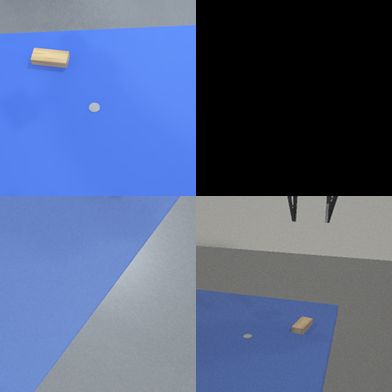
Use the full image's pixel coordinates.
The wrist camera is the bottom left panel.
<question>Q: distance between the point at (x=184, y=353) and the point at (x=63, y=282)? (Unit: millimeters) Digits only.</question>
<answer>912</answer>
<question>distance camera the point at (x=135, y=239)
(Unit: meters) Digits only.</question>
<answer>0.379</answer>
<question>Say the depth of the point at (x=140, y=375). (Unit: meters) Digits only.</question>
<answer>1.231</answer>
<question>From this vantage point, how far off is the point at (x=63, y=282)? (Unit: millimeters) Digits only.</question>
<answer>396</answer>
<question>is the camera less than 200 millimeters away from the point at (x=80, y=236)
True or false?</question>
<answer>false</answer>
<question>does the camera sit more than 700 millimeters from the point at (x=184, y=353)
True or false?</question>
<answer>true</answer>
